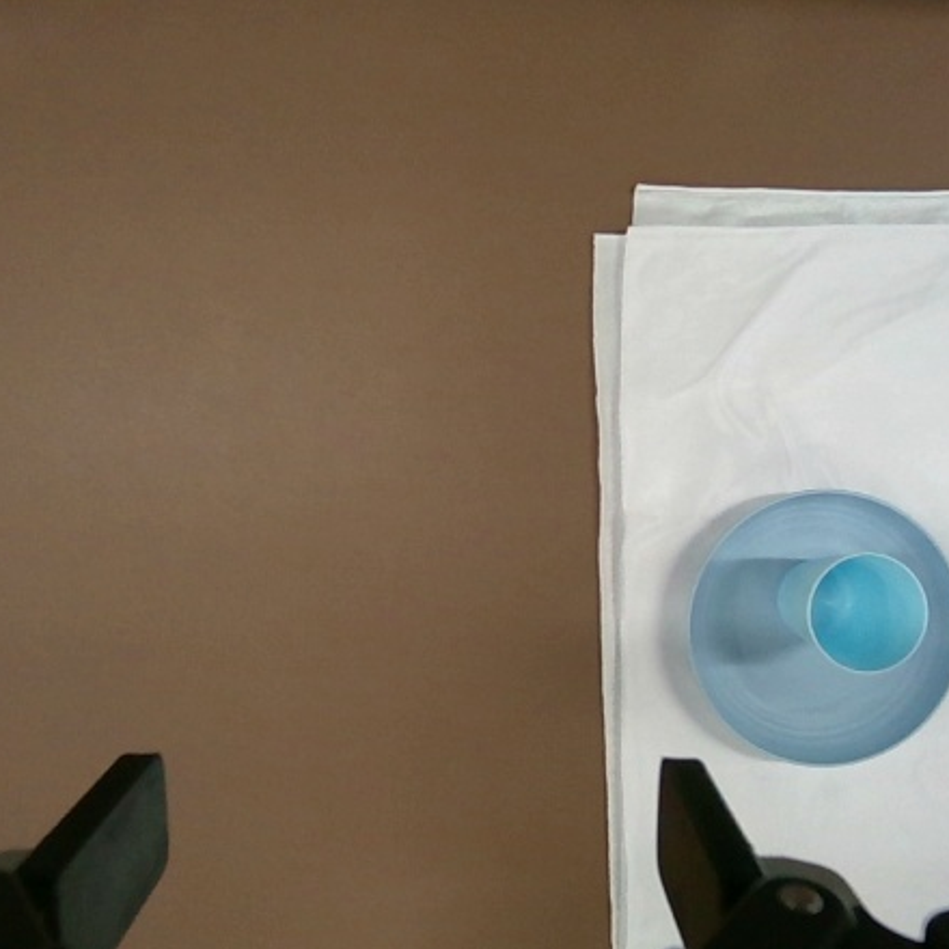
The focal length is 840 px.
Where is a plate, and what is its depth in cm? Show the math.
Location: (758, 682)
Endpoints: (826, 490), (826, 764)
Apparent size = 764 - 490 = 274 px
True size ≈ 19.8 cm
Distance = focal length * true size / apparent size = 840 * 19.8 / 274 = 60.7 cm
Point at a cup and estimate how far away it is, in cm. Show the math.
Location: (868, 613)
Endpoints: (845, 557), (862, 672)
Apparent size = sqrt((862 - 845)^2 + (672 - 557)^2) = 116 px
True size ≈ 7.8 cm
Distance = focal length * true size / apparent size = 840 * 7.8 / 116 = 56.5 cm
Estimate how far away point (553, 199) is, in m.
0.614
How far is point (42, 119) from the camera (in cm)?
61.7
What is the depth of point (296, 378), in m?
0.619
